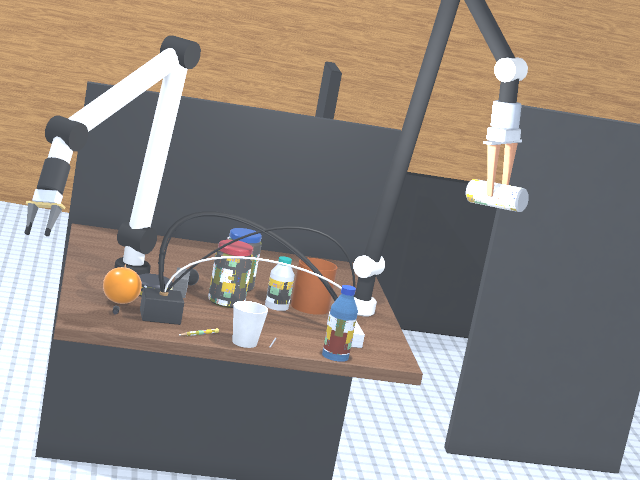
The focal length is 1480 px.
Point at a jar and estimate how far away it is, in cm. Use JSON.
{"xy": [230, 274], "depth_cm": 332.4}
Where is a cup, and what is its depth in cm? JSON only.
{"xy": [248, 323], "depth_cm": 310.4}
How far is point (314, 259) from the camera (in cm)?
347.2
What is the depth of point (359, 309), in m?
3.461
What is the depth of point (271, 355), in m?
3.120
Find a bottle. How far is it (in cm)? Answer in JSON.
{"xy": [341, 326], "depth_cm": 312.6}
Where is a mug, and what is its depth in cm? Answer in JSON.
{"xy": [313, 288], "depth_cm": 340.0}
